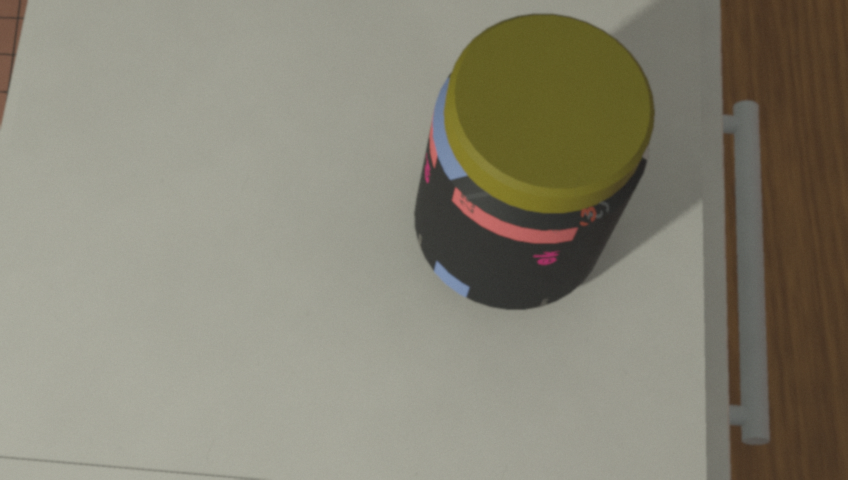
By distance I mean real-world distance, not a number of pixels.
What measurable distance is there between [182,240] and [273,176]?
0.134ft

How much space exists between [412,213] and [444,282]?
3.2cm

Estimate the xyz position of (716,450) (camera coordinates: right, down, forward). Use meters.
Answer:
(0.104, 0.075, 0.496)

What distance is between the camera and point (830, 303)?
1653 millimetres

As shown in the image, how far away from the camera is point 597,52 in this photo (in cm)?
43.3

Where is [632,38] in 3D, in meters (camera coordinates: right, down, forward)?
(0.082, -0.079, 0.549)

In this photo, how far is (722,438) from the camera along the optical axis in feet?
1.635

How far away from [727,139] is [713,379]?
1264 millimetres

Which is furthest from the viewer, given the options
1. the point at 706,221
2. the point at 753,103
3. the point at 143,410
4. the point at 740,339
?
the point at 753,103

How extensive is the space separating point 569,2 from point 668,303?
0.426 feet

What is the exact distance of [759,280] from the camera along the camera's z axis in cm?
59.0

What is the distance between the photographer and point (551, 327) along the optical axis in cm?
49.8

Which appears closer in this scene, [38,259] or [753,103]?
[38,259]

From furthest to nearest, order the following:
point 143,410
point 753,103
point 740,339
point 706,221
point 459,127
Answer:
1. point 753,103
2. point 740,339
3. point 706,221
4. point 143,410
5. point 459,127

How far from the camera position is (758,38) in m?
1.792

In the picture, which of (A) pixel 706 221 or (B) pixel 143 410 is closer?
(B) pixel 143 410

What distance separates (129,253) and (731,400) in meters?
1.202

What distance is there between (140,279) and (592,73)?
175 mm

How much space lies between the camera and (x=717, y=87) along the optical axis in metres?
0.556

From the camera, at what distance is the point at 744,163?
61.3 centimetres

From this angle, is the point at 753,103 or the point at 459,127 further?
the point at 753,103

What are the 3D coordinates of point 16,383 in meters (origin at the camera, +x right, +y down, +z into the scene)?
(-0.137, 0.048, 0.472)

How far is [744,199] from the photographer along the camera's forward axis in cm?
60.6
